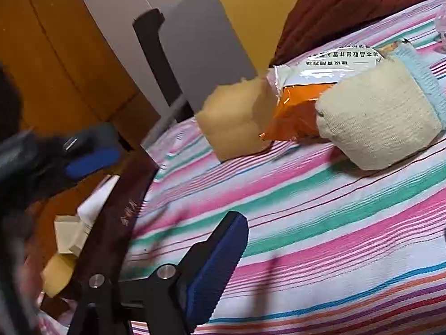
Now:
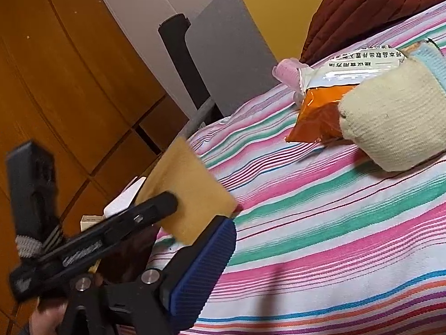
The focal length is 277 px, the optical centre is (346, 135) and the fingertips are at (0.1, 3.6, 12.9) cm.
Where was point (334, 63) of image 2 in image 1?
[311, 61]
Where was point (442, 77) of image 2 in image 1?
[420, 77]
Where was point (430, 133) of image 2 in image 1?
[407, 132]
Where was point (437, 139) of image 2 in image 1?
[414, 138]
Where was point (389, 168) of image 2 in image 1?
[365, 167]
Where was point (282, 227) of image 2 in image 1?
[259, 227]
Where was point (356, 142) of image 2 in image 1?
[333, 140]
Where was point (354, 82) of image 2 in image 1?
[331, 80]
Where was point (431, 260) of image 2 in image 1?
[413, 258]
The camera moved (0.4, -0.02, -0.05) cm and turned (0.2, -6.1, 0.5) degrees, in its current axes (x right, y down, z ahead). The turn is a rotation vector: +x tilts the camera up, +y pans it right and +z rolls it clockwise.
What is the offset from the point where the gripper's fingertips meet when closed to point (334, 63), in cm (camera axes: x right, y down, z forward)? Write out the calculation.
Match in image 1: (311, 61)
Lens distortion: small
With the camera's turn undone = (311, 61) rotated by (-0.2, 6.1, -0.5) degrees = (340, 63)
Disparity in x = 340 - 334 = 6 px, too small to triangulate
Depth ≈ 21.2 cm
Right of the camera ≈ -0.9 cm
Down from the camera ≈ -5.7 cm
Offset = (right, down, depth) - fingertips = (-0.9, -5.7, 21.2) - (0.1, 3.6, 12.9) = (-1.0, -9.3, 8.3) cm
Between the fingers? no
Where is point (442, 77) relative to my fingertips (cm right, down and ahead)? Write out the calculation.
Match in image 1: (420, 77)
Lens distortion: too large to triangulate
Depth ≈ 14.9 cm
Right of the camera ≈ 5.5 cm
Down from the camera ≈ -3.3 cm
Offset = (right, down, depth) - fingertips = (5.5, -3.3, 14.9) - (0.1, 3.6, 12.9) = (5.4, -6.9, 2.0) cm
Between the fingers? no
